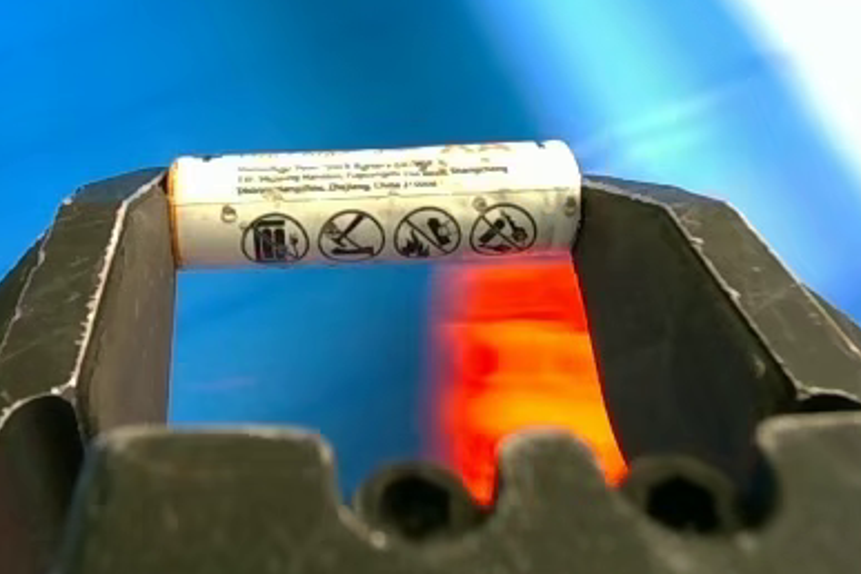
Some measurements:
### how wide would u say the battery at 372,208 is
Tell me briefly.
Maybe 0.013 metres.

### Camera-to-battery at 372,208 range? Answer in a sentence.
It's 0.100 metres away.

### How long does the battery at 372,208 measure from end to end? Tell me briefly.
Best guess, 0.046 metres.

